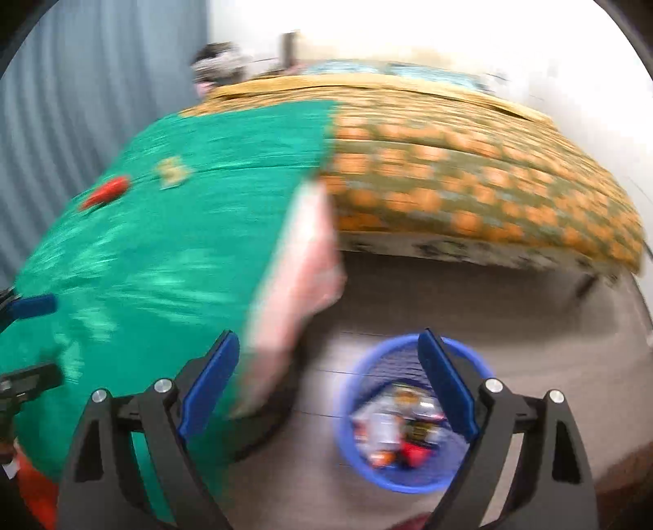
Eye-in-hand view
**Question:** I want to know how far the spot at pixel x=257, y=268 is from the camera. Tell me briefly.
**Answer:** Around 0.189m.

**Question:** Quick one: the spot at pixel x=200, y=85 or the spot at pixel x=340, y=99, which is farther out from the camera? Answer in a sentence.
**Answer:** The more distant is the spot at pixel x=200, y=85.

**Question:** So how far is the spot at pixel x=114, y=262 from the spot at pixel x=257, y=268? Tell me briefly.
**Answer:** approx 0.200m

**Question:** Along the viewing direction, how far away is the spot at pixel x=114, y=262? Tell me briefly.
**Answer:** 0.217m from the camera.

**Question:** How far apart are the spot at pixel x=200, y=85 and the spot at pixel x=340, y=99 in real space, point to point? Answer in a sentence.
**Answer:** It's about 1.697m.

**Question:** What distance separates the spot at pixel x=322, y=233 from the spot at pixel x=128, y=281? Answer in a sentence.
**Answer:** It's about 0.214m.

